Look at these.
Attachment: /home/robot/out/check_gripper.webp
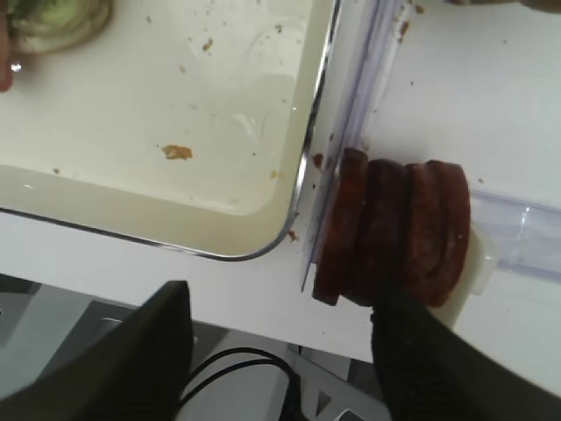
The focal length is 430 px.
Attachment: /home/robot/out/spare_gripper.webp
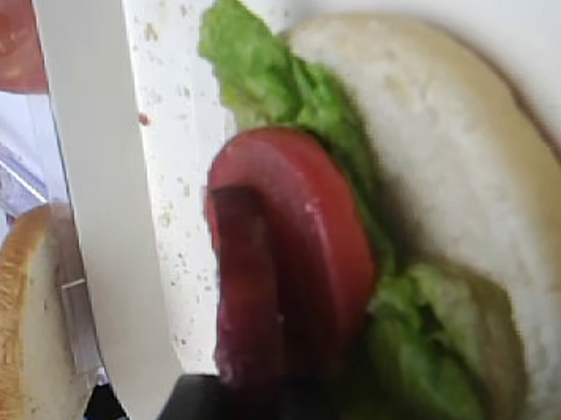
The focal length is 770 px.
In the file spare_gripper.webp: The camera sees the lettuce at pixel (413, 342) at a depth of 12.1 centimetres.
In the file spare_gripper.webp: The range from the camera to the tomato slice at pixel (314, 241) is 12.1 centimetres.
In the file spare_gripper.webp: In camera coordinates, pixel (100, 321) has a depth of 26.6 centimetres.
